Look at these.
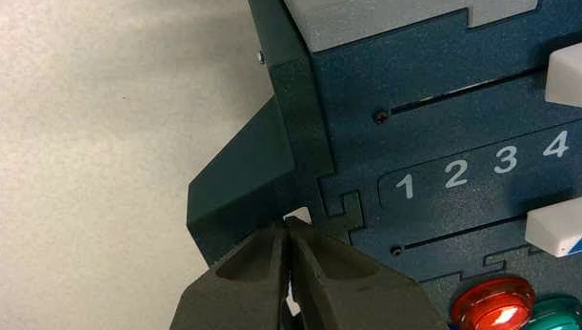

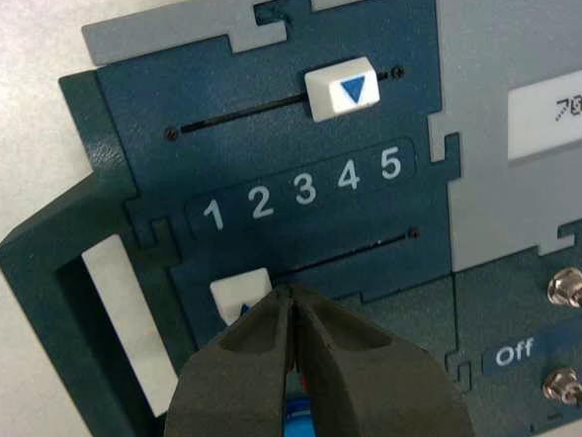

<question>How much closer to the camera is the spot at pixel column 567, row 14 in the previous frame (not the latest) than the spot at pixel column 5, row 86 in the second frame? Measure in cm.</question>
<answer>8.1 centimeters</answer>
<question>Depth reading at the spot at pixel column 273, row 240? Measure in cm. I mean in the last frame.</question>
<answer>~14.3 centimeters</answer>
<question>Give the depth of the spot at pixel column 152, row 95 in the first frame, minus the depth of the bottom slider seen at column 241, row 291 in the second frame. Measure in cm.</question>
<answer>3.4 centimeters</answer>
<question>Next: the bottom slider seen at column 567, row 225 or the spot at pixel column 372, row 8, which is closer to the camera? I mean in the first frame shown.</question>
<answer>the spot at pixel column 372, row 8</answer>
